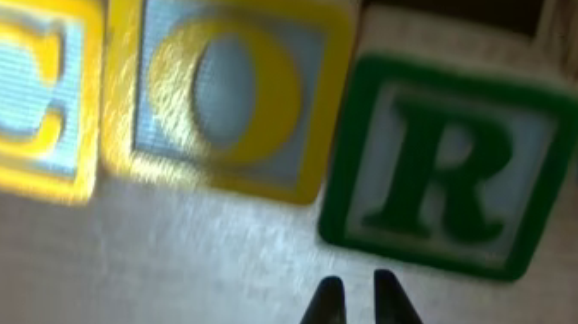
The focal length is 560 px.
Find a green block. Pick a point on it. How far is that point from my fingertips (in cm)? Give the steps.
Where the fingertips would meet: pixel (341, 323), depth: about 9.5 cm
Green block: pixel (457, 144), depth: about 7.0 cm
Forward = object depth - fingertip depth = 7.0 - 9.5 = -2.5 cm
Right of the fingertips: about 1.5 cm
Down from the fingertips: about -3.2 cm
Distance = sqrt(forward^2 + right^2 + down^2) = sqrt((-2.5)^2 + 1.5^2 + (-3.2)^2) = 4.3 cm
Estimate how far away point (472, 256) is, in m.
0.075
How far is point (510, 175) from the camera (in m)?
0.071
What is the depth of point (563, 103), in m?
0.067
